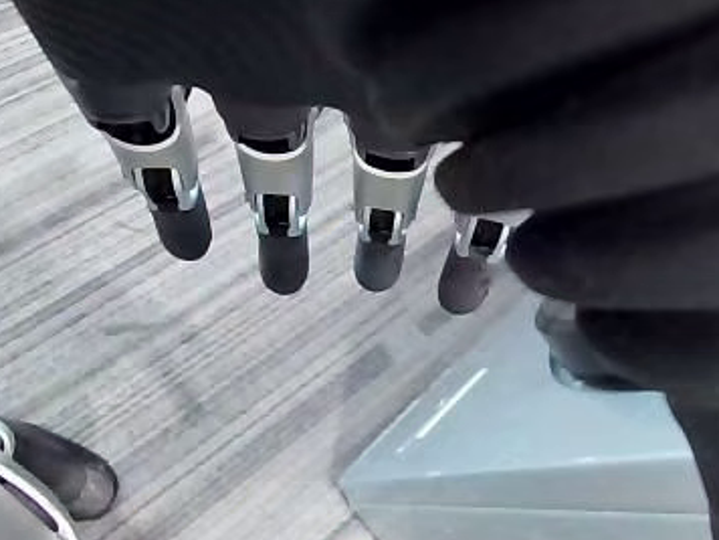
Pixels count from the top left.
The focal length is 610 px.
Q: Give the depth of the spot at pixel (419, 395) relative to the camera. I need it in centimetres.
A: 64.5 centimetres
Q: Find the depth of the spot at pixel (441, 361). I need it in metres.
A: 0.664 metres
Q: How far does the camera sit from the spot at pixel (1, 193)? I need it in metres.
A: 0.606 metres
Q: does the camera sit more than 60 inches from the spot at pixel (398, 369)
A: no
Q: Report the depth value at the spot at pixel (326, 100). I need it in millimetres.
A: 87 millimetres
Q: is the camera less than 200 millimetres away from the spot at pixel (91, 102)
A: yes
